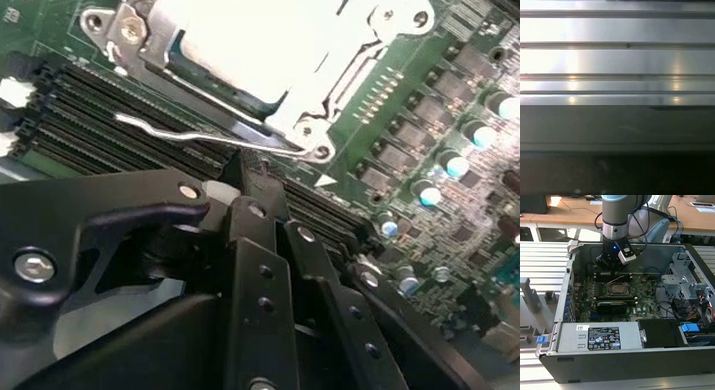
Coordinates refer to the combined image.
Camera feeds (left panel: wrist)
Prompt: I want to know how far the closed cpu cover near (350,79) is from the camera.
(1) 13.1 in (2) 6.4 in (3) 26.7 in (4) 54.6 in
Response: (2)

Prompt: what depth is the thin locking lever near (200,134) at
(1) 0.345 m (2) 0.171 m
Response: (2)

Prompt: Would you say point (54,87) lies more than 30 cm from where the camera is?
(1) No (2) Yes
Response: (1)

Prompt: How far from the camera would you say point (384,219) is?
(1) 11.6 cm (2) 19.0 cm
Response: (2)

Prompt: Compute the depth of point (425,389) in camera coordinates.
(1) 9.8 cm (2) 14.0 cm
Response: (1)

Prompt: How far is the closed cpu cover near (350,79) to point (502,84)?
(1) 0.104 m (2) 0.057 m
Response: (2)

